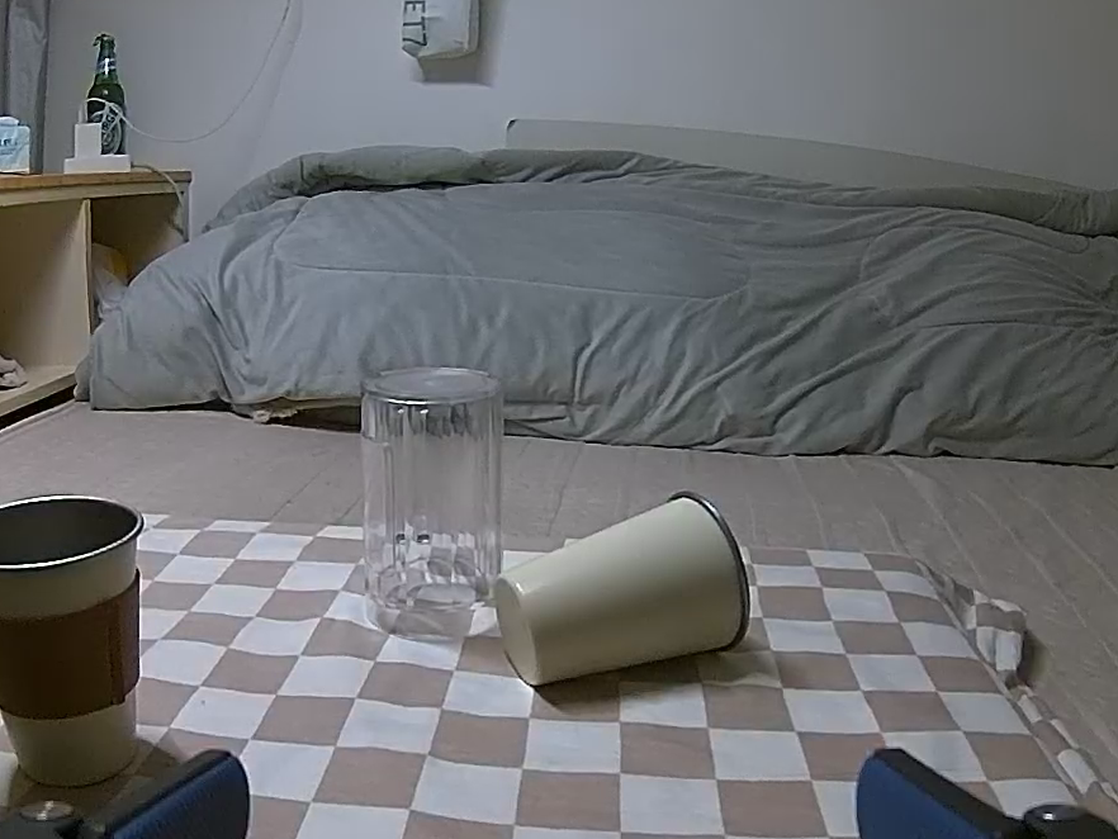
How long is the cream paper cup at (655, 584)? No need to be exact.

Estimated 5 inches.

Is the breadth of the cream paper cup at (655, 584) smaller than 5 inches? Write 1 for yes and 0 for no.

1

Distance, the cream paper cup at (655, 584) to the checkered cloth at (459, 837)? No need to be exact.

Looks like 6 inches.

